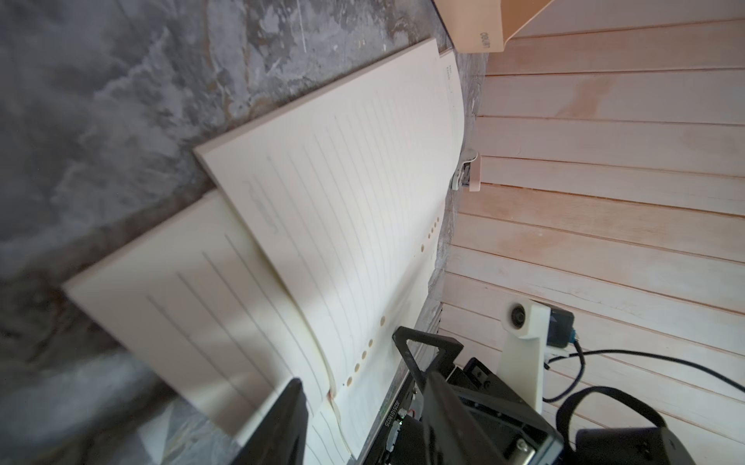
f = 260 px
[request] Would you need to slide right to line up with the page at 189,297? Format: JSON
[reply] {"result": false}
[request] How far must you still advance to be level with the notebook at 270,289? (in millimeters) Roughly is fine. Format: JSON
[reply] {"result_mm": 19}
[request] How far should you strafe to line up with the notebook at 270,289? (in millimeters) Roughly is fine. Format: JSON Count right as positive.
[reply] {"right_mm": -37}
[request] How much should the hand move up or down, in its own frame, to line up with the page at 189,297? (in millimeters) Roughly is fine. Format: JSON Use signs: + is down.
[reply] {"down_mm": -38}
